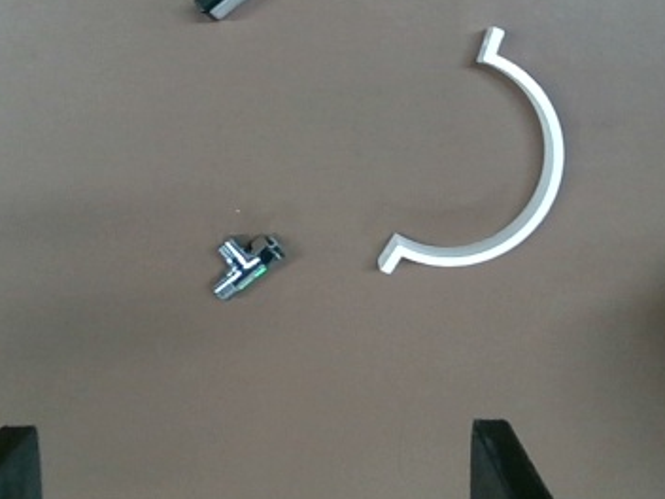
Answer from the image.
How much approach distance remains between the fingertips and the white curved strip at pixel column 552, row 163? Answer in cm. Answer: 36.8
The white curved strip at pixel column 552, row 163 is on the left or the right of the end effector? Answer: right
